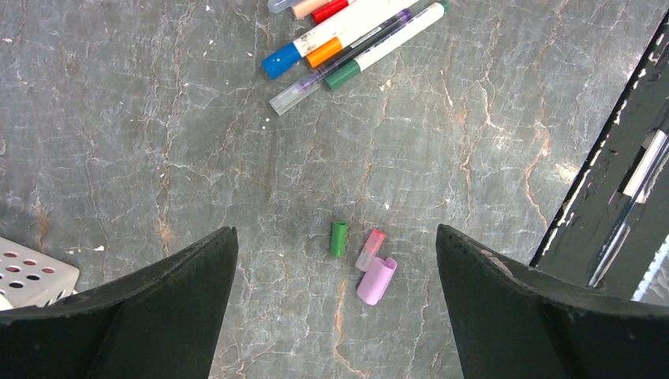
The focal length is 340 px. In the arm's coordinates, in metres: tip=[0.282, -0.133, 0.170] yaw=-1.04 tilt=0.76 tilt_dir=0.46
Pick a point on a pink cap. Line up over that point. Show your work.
Pink cap: at (377, 278)
Going straight down, the gripper lands at: (326, 189)
Gap right in the image ≈ 0.044 m
Gap up in the image ≈ -0.079 m
Image right, in the arm's axes = (cos(yaw), sin(yaw)) = (cos(-1.04), sin(-1.04)) = (0.506, -0.862)
Image up, in the arm's axes = (-sin(yaw), cos(yaw)) = (0.862, 0.506)
Move = gap right × image right + gap up × image up = 0.044 × (0.506, -0.862) + (-0.079) × (0.862, 0.506) = (-0.046, -0.078) m
Goal = tip + move = (0.282, -0.133) + (-0.046, -0.078) = (0.236, -0.211) m
Length of the move = √((-0.046)² + (-0.078)²) = 0.091 m
Lined up before the move (within 0.02 m)? 0.091 ≥ 0.02, so no
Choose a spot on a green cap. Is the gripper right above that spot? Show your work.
Green cap: at (338, 240)
Going straight down, the gripper lands at: (326, 189)
Gap right in the image ≈ 0.010 m
Gap up in the image ≈ -0.045 m
Image right, in the arm's axes = (cos(yaw), sin(yaw)) = (cos(-1.04), sin(-1.04)) = (0.506, -0.862)
Image up, in the arm's axes = (-sin(yaw), cos(yaw)) = (0.862, 0.506)
Move = gap right × image right + gap up × image up = 0.010 × (0.506, -0.862) + (-0.045) × (0.862, 0.506) = (-0.034, -0.031) m
Goal = tip + move = (0.282, -0.133) + (-0.034, -0.031) = (0.248, -0.164) m
Length of the move = √((-0.034)² + (-0.031)²) = 0.046 m
Lined up (within 0.02 m)? 0.046 ≥ 0.02, so no
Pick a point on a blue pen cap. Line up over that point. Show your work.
Blue pen cap: at (282, 59)
Going straight down, the gripper lands at: (326, 189)
Gap right in the image ≈ -0.034 m
Gap up in the image ≈ 0.108 m
Image right, in the arm's axes = (cos(yaw), sin(yaw)) = (cos(-1.04), sin(-1.04)) = (0.506, -0.862)
Image up, in the arm's axes = (-sin(yaw), cos(yaw)) = (0.862, 0.506)
Move = gap right × image right + gap up × image up = -0.034 × (0.506, -0.862) + 0.108 × (0.862, 0.506) = (0.076, 0.084) m
Goal = tip + move = (0.282, -0.133) + (0.076, 0.084) = (0.358, -0.049) m
Length of the move = √(0.076² + 0.084²) = 0.113 m
Lined up before the move (within 0.02 m)? 0.113 ≥ 0.02, so no
